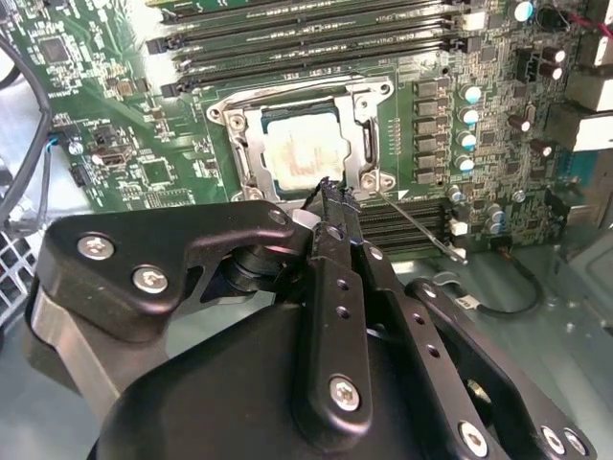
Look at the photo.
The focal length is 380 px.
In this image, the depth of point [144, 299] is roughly 6.5 centimeters.
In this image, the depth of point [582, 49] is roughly 18.8 centimeters.
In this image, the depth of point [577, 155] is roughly 21.4 centimeters.
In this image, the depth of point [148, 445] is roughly 4.9 centimeters.
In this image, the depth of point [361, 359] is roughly 7.1 centimeters.
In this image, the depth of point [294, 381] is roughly 6.7 centimeters.
